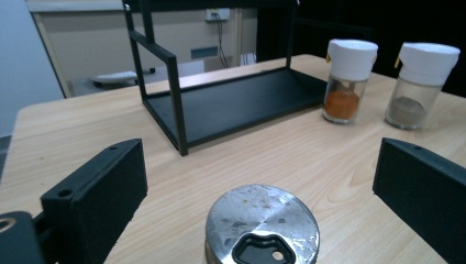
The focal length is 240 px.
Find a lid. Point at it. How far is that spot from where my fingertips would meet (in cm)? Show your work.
Where the fingertips would meet: pixel (253, 148), depth: about 11.4 cm
Lid: pixel (262, 228), depth: about 12.6 cm
Ahead = object depth - fingertip depth = 12.6 - 11.4 = 1.2 cm
Right of the fingertips: about 0.6 cm
Down from the fingertips: about 4.3 cm
Straight-line distance = sqrt(ahead^2 + right^2 + down^2) = sqrt(1.2^2 + 0.6^2 + 4.3^2) = 4.5 cm
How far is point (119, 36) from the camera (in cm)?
150.8
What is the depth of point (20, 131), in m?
0.415
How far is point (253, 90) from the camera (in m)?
0.578
